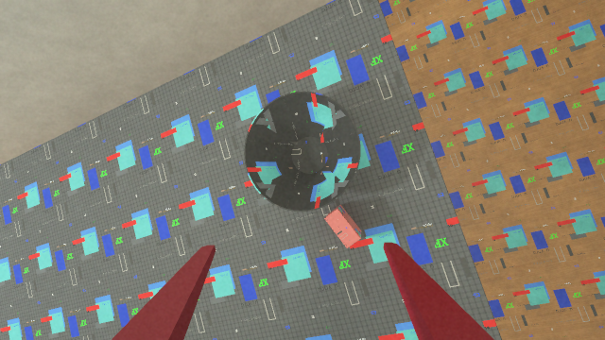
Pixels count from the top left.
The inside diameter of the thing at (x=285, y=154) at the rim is 0.212 meters.
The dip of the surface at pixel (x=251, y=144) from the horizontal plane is 54 deg.
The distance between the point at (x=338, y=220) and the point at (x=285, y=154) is 0.179 meters.
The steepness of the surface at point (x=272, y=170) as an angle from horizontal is 52 deg.
